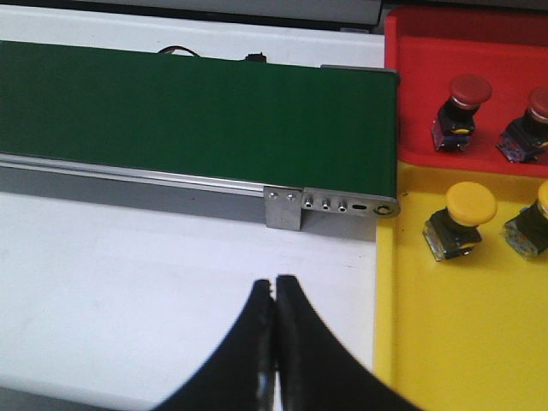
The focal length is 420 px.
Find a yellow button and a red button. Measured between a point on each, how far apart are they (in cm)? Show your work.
Yellow button: at (471, 203), depth ~ 32.5 cm
Red button: at (471, 89), depth ~ 39.0 cm
Difference across the image ~ 10.8 cm
Depth difference = 39.0 - 32.5 = 6.5 cm
Total distance = sqrt(difference across the image**2 + depth difference**2) = sqrt(10.8**2 + 6.5**2) = 12.6 cm
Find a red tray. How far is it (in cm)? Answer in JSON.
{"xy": [437, 44], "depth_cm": 54.1}
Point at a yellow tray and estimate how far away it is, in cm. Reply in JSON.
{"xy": [461, 334], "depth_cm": 34.6}
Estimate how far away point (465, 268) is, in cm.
37.7
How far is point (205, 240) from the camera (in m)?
0.403
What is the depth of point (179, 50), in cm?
55.6
